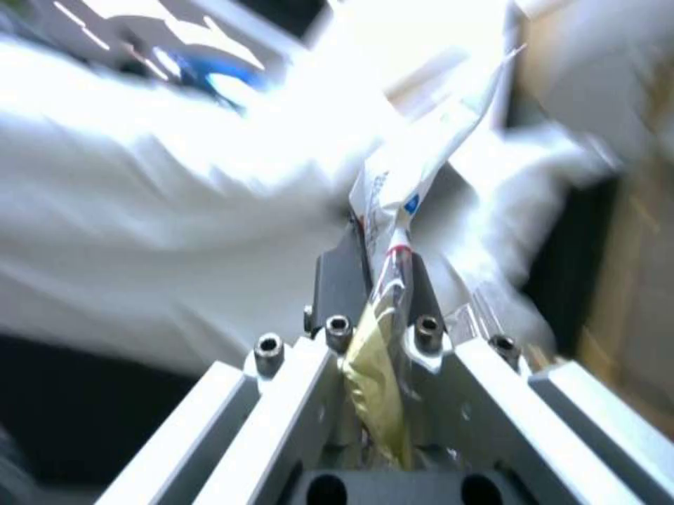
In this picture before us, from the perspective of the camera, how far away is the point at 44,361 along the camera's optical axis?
384mm

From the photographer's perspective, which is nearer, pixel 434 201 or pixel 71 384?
pixel 71 384

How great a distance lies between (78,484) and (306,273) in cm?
33.5

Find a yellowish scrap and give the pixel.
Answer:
(376,371)

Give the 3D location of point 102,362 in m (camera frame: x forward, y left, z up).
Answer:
(0.402, 0.280, -0.099)

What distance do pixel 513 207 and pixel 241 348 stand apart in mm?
515

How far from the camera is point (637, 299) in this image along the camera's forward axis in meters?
0.567

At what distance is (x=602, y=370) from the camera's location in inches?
22.97

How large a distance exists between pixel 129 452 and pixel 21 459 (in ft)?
0.350

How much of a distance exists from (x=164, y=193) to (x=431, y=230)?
456 mm

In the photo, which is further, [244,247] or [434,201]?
[434,201]

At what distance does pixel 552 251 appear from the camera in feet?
2.232

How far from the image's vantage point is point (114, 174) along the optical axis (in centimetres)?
33.3

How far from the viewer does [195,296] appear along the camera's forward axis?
1.256ft

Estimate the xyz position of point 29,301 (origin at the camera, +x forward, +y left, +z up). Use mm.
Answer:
(360, 329, -40)

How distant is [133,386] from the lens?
0.417m

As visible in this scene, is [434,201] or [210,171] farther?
[434,201]

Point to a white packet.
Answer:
[399, 205]

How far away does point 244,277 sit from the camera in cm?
40.4
